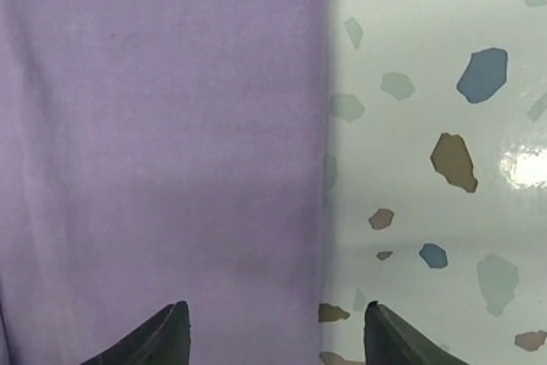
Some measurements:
**If I wanted my jaws lined up with the fabric at pixel 68,96, how far would I slide sideways? Answer in millimetres.**
left by 71

**100 millimetres forward along the gripper axis — would that still leave it short of the fabric at pixel 68,96?**
no

